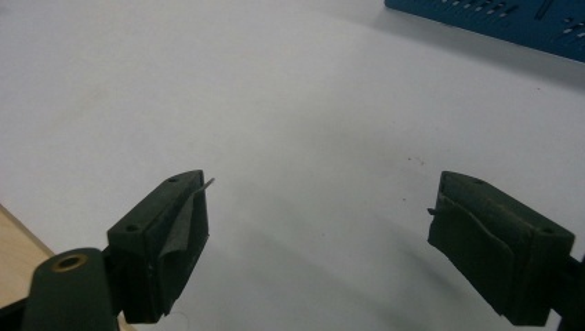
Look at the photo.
viewer distance to point (226, 83) (cm) = 17.2
measured depth of point (186, 144) (cm) = 15.0
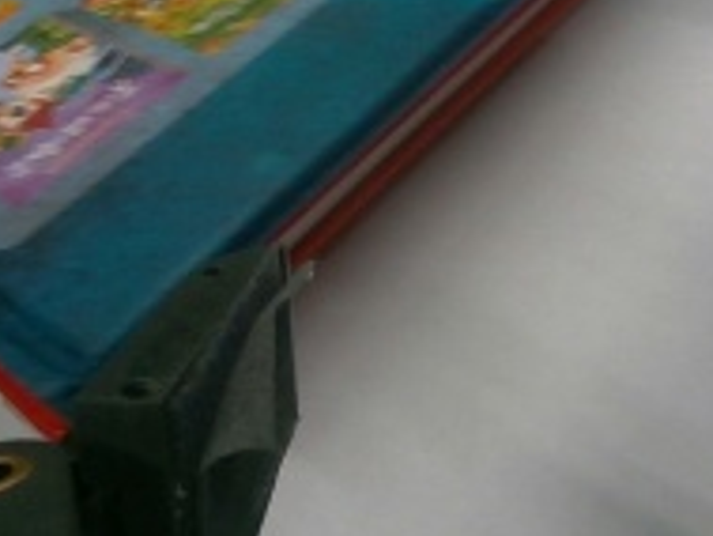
viewer distance to point (43, 209) (cm) = 17.2
measured depth of point (469, 315) (cm) = 16.9
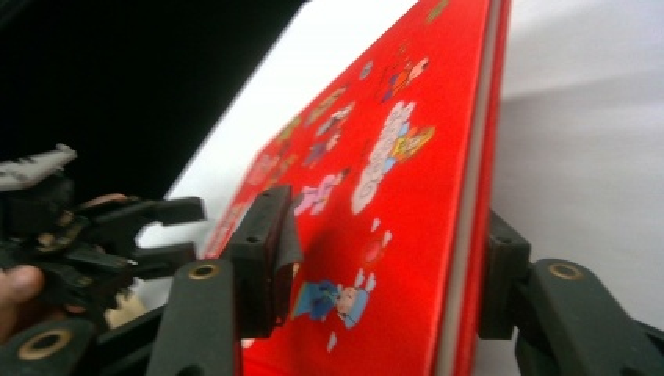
viewer distance to point (407, 148) (cm) = 9.3
measured depth of point (561, 61) (cm) = 16.9
